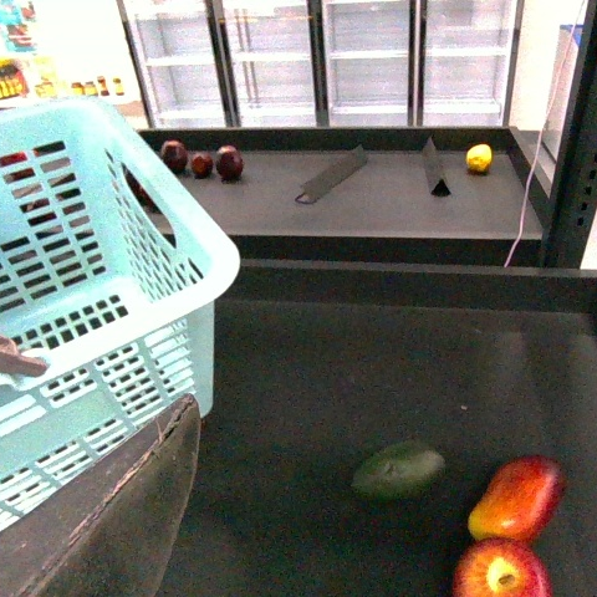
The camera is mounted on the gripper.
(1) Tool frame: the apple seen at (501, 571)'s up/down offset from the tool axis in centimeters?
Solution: down by 31.5 cm
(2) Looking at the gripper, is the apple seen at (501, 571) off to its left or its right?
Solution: right
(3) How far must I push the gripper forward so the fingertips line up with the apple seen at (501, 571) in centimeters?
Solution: 16.0 cm
